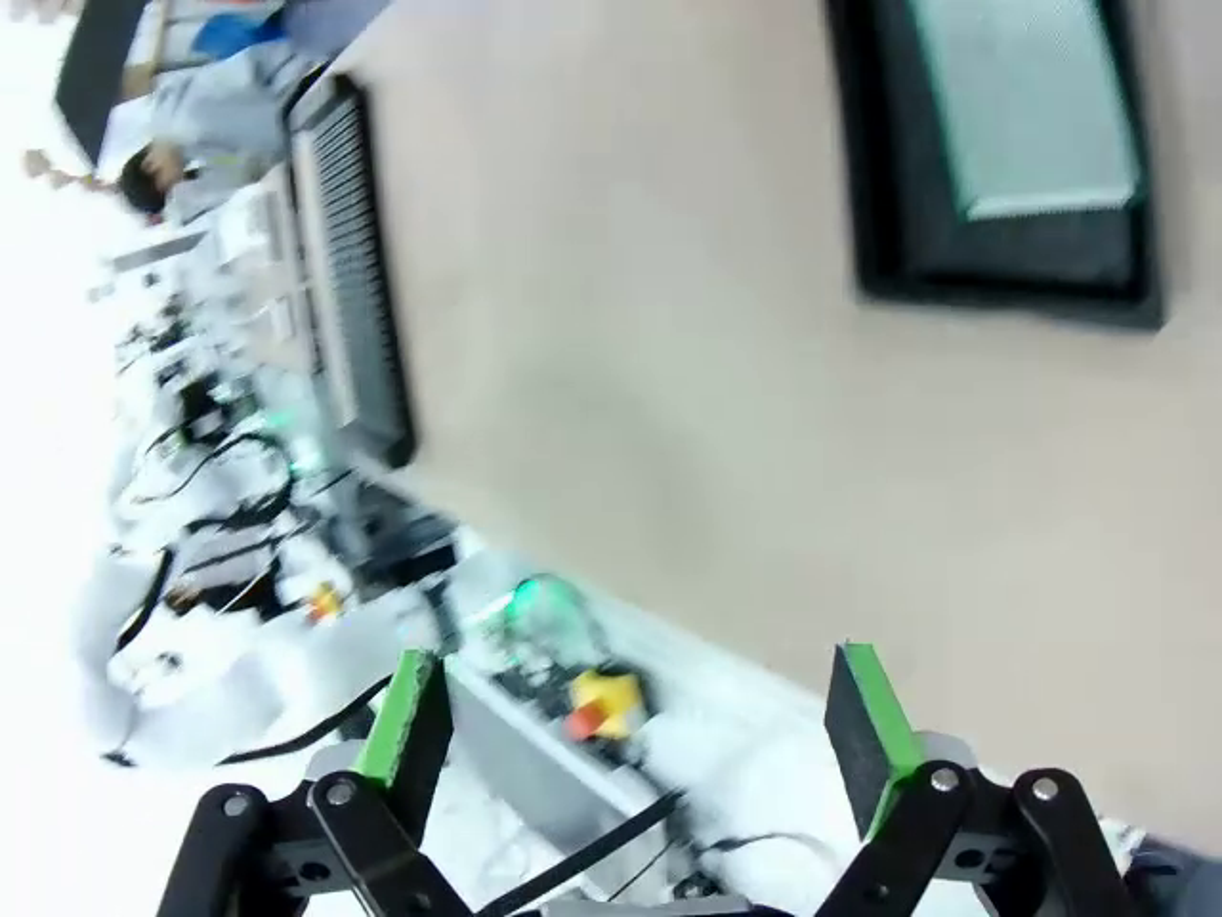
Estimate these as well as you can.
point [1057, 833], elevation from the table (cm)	22
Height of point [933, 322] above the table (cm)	0
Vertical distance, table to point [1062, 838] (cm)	22
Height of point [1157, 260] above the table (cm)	2
